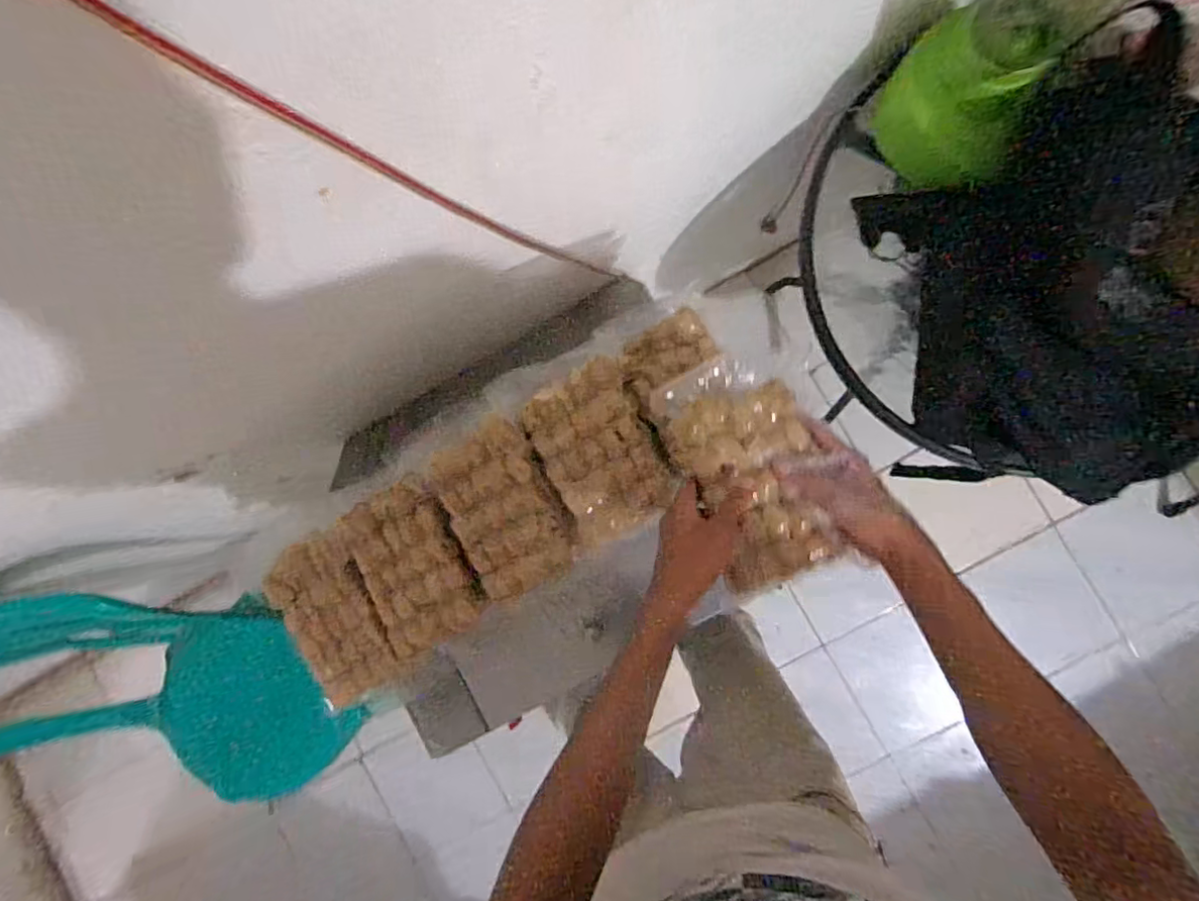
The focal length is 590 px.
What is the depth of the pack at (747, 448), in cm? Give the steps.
Endpoints: (703, 364), (798, 575)
Real size ~ 22.6 cm
Size in pixels = sqrt((798 - 703)**2 + (575 - 364)**2) = 231 px
Depth = focal length * real size / size in pixels = 590 * 22.6 / 231 = 57.7 cm
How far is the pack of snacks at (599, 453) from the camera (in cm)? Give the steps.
Endpoints: (562, 379), (634, 528)
Real size ~ 19.3 cm
Size in pixels = sqrt((634 - 562)**2 + (528 - 379)**2) = 165 px
Depth = focal length * real size / size in pixels = 590 * 19.3 / 165 = 69.0 cm
